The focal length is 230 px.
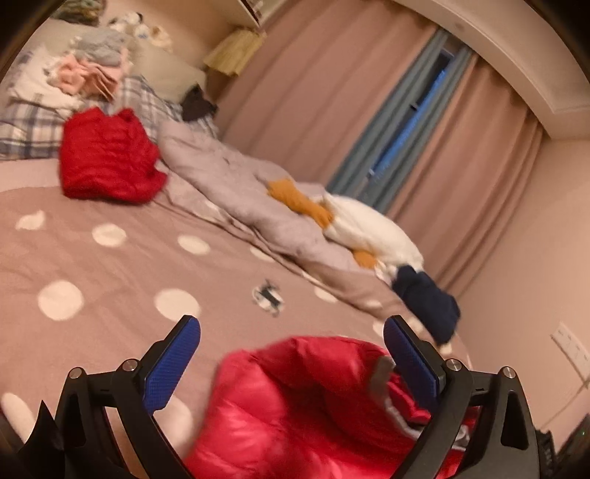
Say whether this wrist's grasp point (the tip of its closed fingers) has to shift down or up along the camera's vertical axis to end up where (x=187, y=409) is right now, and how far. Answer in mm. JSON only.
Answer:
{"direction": "down", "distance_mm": 139}

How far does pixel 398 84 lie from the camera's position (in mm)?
1096

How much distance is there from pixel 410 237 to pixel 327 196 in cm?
85.4

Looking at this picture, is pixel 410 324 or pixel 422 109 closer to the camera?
pixel 410 324

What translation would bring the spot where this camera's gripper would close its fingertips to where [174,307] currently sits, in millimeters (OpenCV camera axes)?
(-181, 48, 172)

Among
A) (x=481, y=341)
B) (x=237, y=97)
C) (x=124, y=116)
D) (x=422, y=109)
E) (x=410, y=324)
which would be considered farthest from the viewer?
(x=237, y=97)

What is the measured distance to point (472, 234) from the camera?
1.269 metres

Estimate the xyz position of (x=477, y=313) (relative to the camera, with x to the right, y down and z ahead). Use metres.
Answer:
(1.233, 0.407, 1.130)

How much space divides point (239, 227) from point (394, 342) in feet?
1.959

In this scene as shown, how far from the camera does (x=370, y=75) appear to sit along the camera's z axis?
1117 mm

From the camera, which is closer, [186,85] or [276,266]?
[276,266]

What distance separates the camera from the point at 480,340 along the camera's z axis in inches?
38.35

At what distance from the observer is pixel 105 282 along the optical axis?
24.7cm

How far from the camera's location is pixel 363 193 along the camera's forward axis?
4.558 ft

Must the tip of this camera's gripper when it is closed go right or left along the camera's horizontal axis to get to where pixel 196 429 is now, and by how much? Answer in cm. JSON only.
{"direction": "left", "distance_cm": 10.5}

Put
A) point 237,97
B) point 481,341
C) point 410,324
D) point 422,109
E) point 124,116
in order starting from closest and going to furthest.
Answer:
1. point 124,116
2. point 410,324
3. point 481,341
4. point 422,109
5. point 237,97

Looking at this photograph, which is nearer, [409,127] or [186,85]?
[186,85]

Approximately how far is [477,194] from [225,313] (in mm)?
1683

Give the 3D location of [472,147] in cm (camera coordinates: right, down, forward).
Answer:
(122.4, -72.5, 107.6)

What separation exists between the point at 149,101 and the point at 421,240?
174.1 cm

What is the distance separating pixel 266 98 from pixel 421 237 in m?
1.419

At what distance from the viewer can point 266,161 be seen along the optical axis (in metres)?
1.314

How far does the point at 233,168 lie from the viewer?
959 millimetres

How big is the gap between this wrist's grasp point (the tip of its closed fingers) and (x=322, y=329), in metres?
0.369

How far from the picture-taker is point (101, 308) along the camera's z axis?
21.4 cm

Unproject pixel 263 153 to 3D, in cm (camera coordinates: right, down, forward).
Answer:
(-21.4, -67.9, 143.8)

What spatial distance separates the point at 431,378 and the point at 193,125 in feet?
4.439
